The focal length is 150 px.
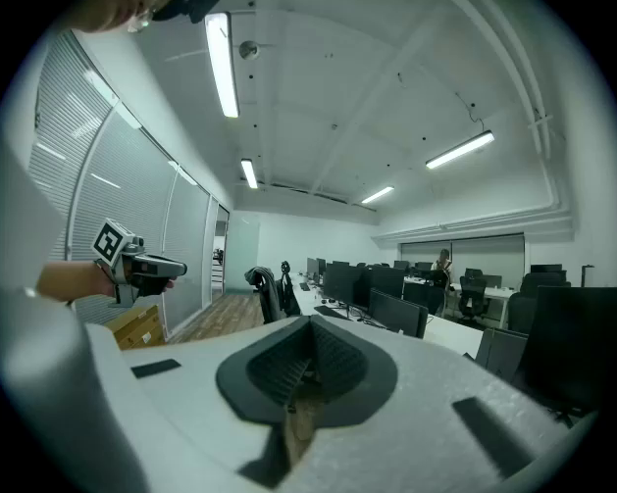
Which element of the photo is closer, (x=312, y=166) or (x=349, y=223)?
(x=312, y=166)

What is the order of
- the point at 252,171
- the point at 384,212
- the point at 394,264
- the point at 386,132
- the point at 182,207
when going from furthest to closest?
the point at 384,212
the point at 394,264
the point at 252,171
the point at 386,132
the point at 182,207

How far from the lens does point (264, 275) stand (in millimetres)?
1092

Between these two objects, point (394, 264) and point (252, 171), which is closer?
point (252, 171)

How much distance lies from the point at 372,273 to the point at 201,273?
3.006 m

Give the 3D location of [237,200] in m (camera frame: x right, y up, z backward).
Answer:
(-2.262, 1.470, -4.336)

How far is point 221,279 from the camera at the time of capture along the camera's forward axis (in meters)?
3.980

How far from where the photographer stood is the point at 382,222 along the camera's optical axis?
519.7 centimetres

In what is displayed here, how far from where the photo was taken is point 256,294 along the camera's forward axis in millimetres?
4195

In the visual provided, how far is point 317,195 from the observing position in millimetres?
5004

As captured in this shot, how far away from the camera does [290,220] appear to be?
469.1 cm

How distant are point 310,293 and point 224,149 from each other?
3577mm

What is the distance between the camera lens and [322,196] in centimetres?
503.7

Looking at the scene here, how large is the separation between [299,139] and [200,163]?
199.0cm

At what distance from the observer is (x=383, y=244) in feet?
16.937

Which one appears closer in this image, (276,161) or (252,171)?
(252,171)

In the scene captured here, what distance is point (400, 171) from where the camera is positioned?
9.826ft

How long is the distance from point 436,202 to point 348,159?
251.3 cm

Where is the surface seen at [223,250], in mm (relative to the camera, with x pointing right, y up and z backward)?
(-2563, -126, -4075)

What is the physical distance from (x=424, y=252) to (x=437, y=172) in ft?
7.171

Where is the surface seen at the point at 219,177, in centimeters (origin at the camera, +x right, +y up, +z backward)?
(-205.5, 157.0, -290.1)

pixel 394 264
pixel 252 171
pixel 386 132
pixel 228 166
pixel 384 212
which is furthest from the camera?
pixel 384 212

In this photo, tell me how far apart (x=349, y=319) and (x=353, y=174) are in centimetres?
368.3
